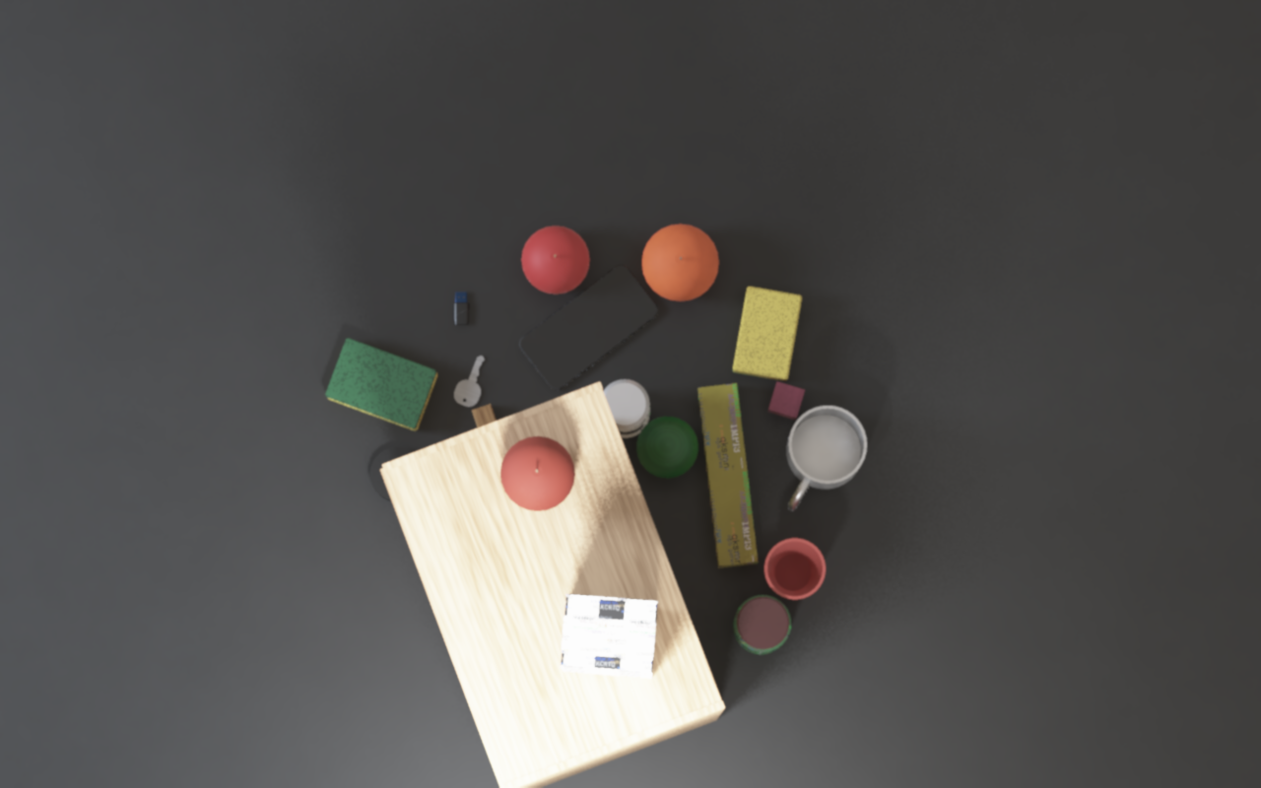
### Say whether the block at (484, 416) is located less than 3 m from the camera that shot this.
No

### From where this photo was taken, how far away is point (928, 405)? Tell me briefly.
In camera coordinates, point (928, 405) has a depth of 5.74 m.

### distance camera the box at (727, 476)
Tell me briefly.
The box at (727, 476) sits 5.69 m from the camera.

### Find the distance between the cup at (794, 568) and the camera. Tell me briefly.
The camera sees the cup at (794, 568) at a depth of 5.72 m.

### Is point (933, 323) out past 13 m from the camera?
No

